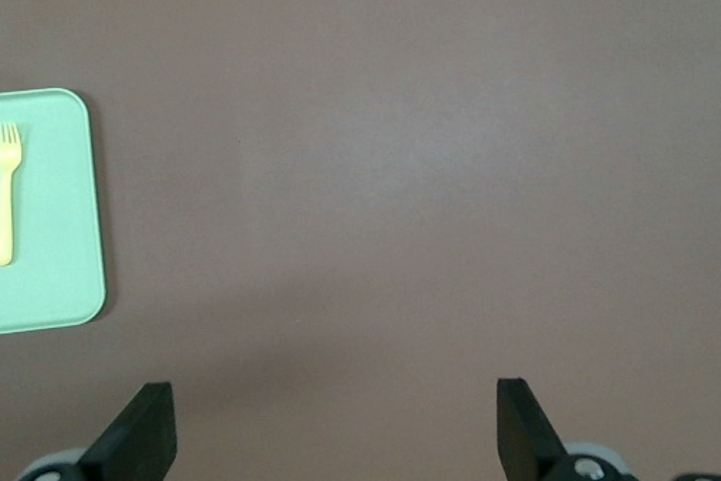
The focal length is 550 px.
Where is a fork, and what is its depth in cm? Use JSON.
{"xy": [6, 195], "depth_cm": 60.7}
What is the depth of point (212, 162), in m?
0.63
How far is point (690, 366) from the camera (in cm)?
65.0
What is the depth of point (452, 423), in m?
0.63
